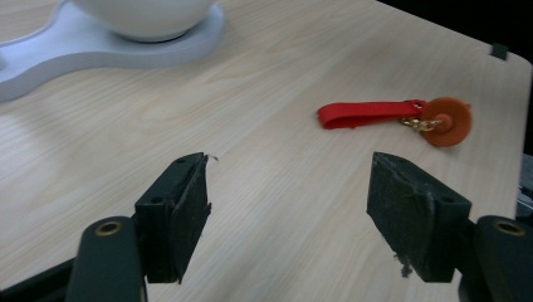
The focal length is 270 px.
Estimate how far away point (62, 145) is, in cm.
18.6
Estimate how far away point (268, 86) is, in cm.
26.0
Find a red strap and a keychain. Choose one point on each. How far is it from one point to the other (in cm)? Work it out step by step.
Red strap: at (340, 115), depth ~ 22.5 cm
Keychain: at (439, 117), depth ~ 22.2 cm
Offset across the image ~ 8.1 cm
Depth offset = 22.5 - 22.2 = 0.3 cm
Straight-line distance = sqrt(offset across the image**2 + depth offset**2) = sqrt(8.1**2 + 0.3**2) = 8.1 cm
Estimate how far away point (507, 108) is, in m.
0.291
